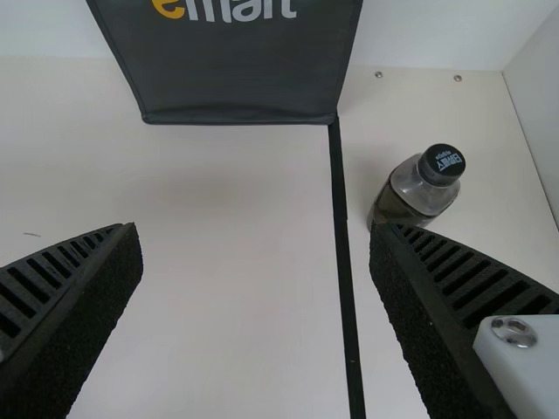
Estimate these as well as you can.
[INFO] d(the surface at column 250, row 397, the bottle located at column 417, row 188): 28.8 cm.
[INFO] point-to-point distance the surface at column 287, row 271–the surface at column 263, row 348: 9.7 cm.
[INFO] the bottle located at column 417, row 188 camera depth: 34.2 cm.
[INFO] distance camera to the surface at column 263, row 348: 39.7 cm.
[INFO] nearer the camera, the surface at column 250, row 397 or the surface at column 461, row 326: The surface at column 461, row 326.
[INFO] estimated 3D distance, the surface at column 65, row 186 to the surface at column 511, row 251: 62.1 cm.
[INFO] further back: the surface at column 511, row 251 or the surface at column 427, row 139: The surface at column 427, row 139.
